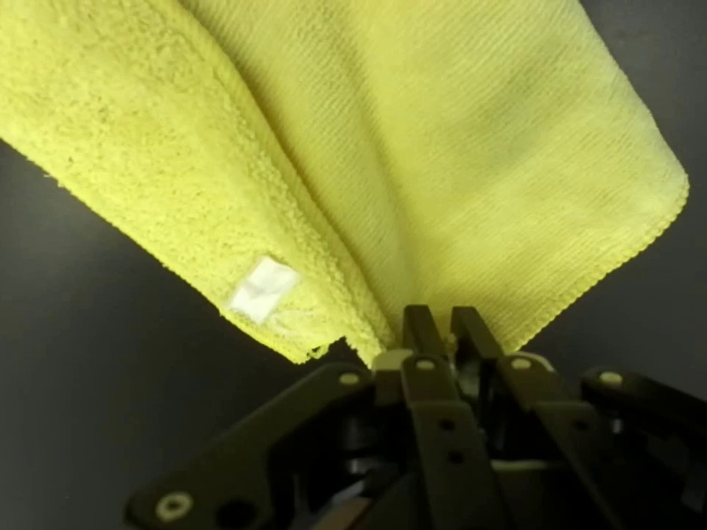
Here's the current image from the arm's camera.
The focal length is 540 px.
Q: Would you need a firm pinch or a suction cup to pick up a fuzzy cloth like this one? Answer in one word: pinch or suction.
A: Pinch
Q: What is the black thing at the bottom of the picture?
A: A robot gripper
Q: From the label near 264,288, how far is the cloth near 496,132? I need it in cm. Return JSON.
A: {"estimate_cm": 11.2}
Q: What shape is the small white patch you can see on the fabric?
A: It is roughly rectangular.
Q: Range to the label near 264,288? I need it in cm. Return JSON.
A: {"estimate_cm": 22.7}
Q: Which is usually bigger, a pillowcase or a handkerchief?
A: A pillowcase is usually bigger than a handkerchief.
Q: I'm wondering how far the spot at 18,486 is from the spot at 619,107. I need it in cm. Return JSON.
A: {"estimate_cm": 39.4}
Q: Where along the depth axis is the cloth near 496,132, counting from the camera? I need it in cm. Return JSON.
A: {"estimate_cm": 17.3}
